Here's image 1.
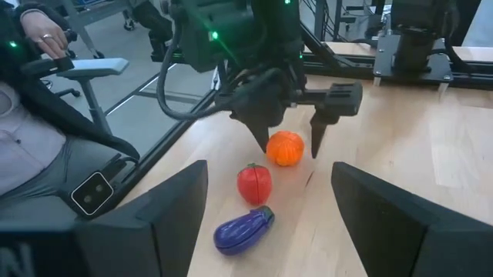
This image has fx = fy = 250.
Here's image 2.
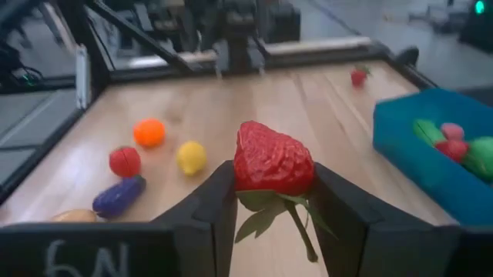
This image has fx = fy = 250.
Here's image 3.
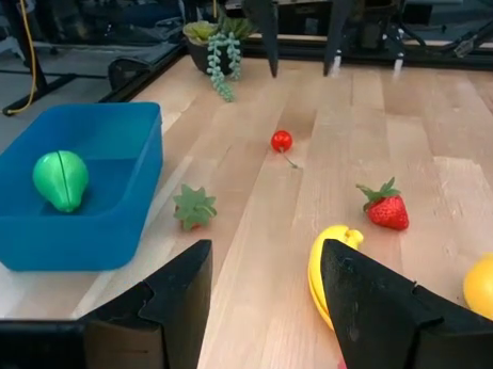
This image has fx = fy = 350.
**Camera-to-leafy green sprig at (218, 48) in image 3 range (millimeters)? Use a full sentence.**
The depth of the leafy green sprig at (218, 48) in image 3 is 564 millimeters.

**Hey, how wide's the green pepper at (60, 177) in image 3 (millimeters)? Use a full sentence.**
A grasp on the green pepper at (60, 177) in image 3 requires a jaw opening of about 52 millimeters.

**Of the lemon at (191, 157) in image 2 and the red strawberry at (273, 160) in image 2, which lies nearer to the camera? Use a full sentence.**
Comparing the lemon at (191, 157) in image 2 and the red strawberry at (273, 160) in image 2, the smaller distance from the camera belongs to the red strawberry.

